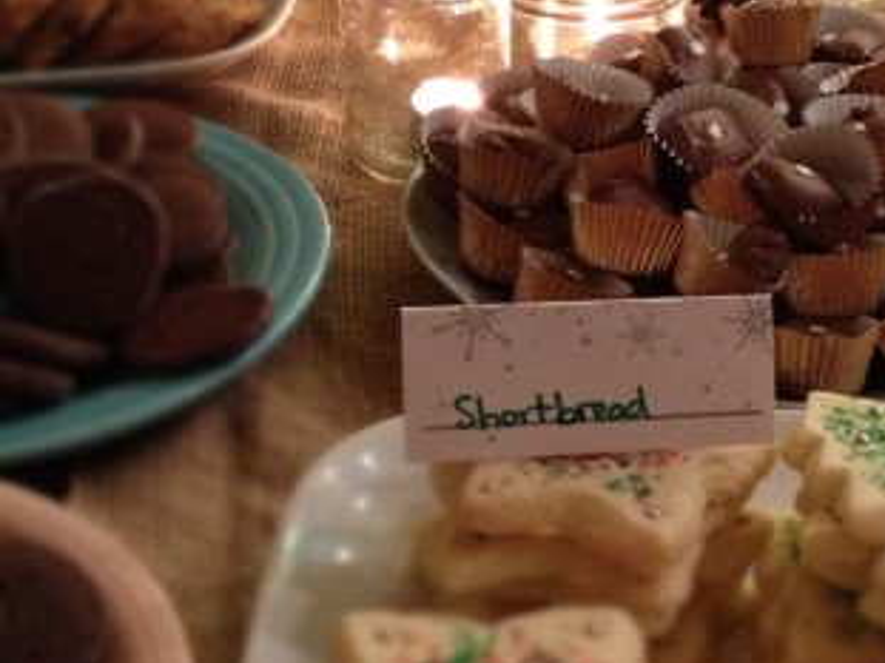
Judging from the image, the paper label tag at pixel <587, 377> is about 9.8 centimeters long.
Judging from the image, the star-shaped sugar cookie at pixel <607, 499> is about 8.3 centimeters long.
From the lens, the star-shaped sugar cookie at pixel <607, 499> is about 72.7 centimeters away.
